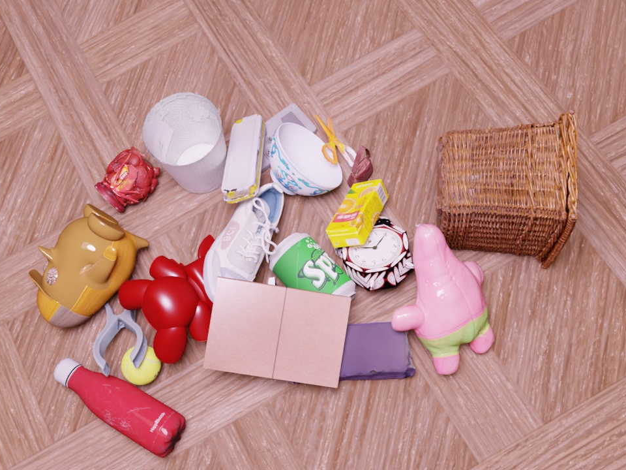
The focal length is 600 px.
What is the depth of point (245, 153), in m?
1.030
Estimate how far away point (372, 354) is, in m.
0.934
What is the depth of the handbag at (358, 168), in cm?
102.2
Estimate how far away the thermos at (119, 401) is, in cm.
98.2
